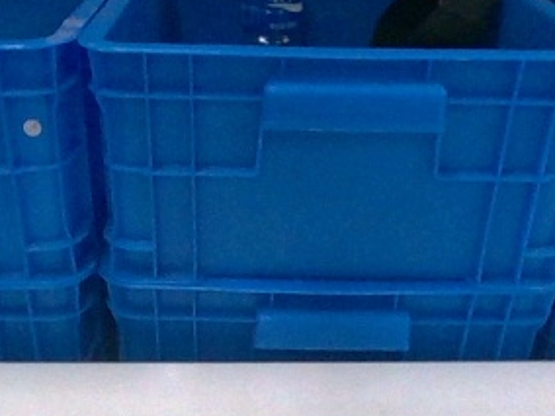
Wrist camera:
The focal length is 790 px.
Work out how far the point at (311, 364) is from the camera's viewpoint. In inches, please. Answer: 20.8 in.
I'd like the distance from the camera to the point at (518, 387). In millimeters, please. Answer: 514 mm.
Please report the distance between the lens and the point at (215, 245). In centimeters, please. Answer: 51.2 cm.
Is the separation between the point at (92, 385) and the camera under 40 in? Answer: Yes.
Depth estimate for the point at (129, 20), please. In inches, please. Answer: 22.6 in.
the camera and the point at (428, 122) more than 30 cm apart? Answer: Yes.
